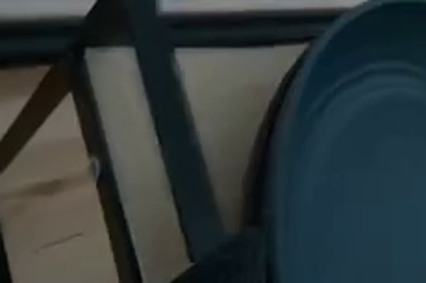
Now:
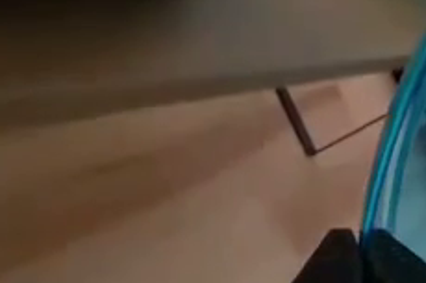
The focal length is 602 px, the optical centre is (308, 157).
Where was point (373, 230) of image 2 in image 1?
on the gripper
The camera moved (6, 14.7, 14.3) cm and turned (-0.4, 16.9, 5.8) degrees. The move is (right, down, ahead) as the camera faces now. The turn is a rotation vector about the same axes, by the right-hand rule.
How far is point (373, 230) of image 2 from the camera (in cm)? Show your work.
In image 1: it moves with the camera, so can't triangulate
Depth by eye ≈ 10.4 cm
